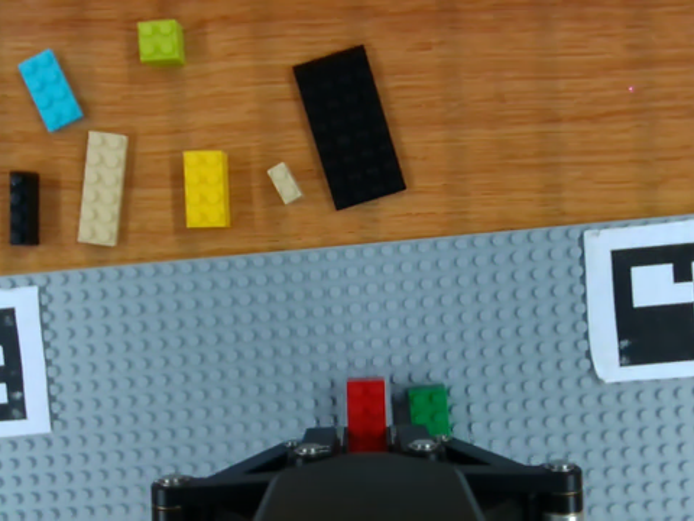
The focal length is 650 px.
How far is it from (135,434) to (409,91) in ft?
0.63

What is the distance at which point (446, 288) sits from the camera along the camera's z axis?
282 millimetres

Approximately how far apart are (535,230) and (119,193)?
18.1 centimetres

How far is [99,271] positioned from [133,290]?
18 mm

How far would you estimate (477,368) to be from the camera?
0.28 meters

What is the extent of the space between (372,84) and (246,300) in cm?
10.8

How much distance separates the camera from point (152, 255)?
29.3 centimetres

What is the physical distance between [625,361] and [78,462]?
0.24 meters

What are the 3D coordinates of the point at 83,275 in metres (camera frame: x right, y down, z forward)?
(-0.116, 0.007, 0.294)

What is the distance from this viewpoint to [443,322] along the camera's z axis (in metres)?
0.28

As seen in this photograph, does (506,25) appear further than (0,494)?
No

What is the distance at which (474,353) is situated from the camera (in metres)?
0.28

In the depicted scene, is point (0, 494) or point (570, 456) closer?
point (570, 456)

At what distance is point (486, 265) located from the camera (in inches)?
11.04

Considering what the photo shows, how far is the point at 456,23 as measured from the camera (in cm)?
28.0

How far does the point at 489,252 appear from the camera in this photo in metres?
0.28

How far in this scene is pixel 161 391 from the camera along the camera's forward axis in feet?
0.96

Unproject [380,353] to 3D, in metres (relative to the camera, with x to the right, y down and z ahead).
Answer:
(0.015, 0.041, 0.284)

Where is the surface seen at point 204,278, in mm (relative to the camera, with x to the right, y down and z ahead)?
(-63, 8, 290)

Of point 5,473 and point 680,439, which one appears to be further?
point 5,473

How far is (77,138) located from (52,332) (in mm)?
86
